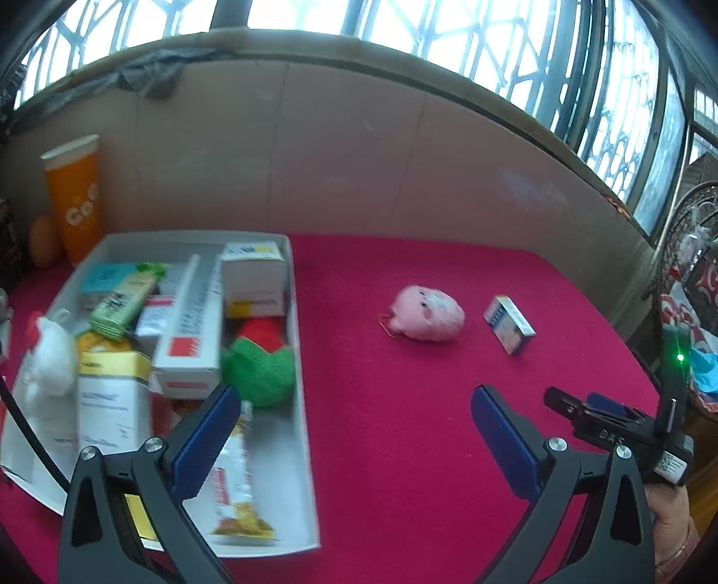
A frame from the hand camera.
(1) Give the depth of point (186, 325) relative to the camera. Roughly is fine.
Solution: approx. 167 millimeters
(2) Is point (446, 386) in excess of 580 millimeters from the lens? True or false?
Solution: false
(3) How far would I have to move to get from point (421, 259) to point (446, 386) in a straight line? Roughly is fine.
Solution: approx. 226 millimeters
(4) Quick check: how far is point (155, 165) from point (186, 325)? Roughly is fine.
Solution: approx. 262 millimeters
(5) What is the true 3D distance from point (446, 260) to point (312, 86)? Roughly is fine.
Solution: approx. 332 millimeters
